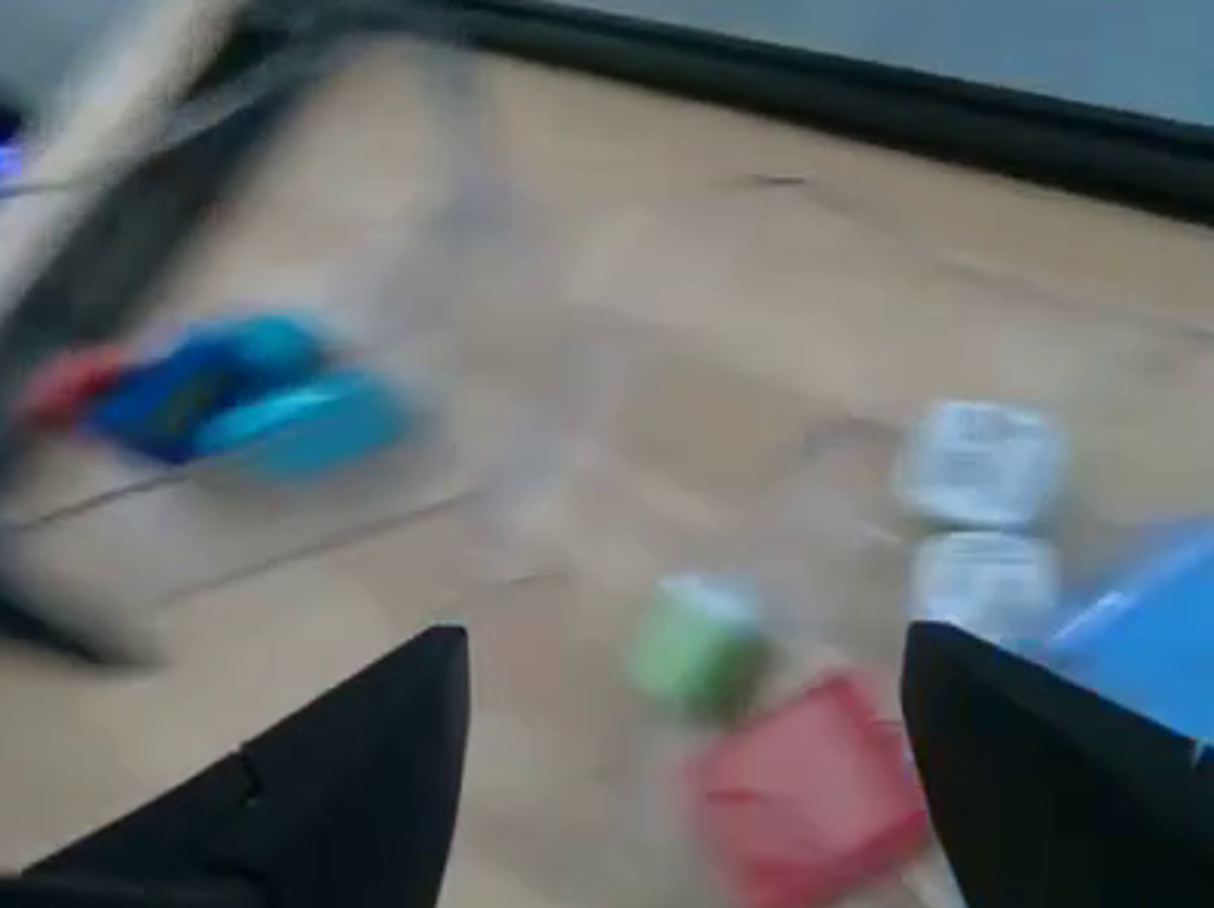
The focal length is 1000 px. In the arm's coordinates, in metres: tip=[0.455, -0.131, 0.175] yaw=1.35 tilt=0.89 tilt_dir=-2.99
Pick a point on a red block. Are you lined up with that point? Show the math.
Red block: pixel (802, 784)
Where the gripper would land if lowered straight down: (926, 850)
Offset right in the picture ≈ -0.026 m
Offset up in the picture ≈ 0.015 m
Picture right, in the arm's axes = (cos(yaw), sin(yaw)) = (cos(1.35), sin(1.35)) = (0.219, 0.976)
Picture up, in the arm's axes = (-sin(yaw), cos(yaw)) = (-0.976, 0.219)
Move = offset right × picture right + offset up × picture up = -0.026 × (0.219, 0.976) + 0.015 × (-0.976, 0.219) = (-0.020, -0.022) m
Goal = tip + move = (0.455, -0.131) + (-0.020, -0.022) = (0.435, -0.153) m
Length of the move = √((-0.020)² + (-0.022)²) = 0.030 m
Lined up (within 0.02 m)? 0.030 ≥ 0.02, so no
